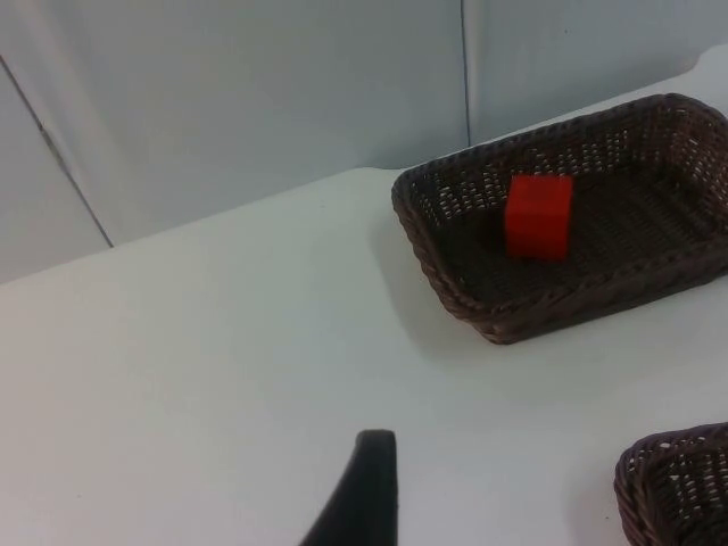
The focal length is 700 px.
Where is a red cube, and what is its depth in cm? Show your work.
Pixel: (537, 215)
Edge pixels: (533, 257), (541, 176)
Size in pixels = √((541 - 533)² + (257 - 176)²) = 81 px
Actual size ≈ 6.7 cm
Depth = focal length × actual size / size in pixels = 700 × 6.7 / 81 = 57.9 cm
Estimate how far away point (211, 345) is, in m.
0.605
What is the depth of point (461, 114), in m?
0.742
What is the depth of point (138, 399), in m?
0.576
